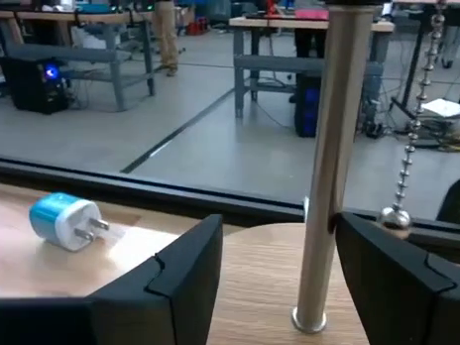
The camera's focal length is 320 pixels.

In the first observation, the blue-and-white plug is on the left.
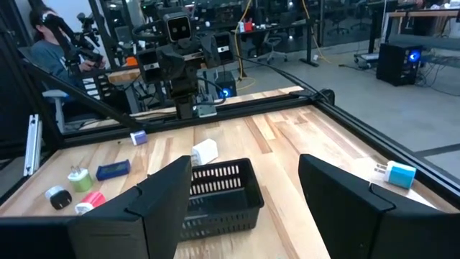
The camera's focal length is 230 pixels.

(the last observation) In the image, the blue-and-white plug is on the right.
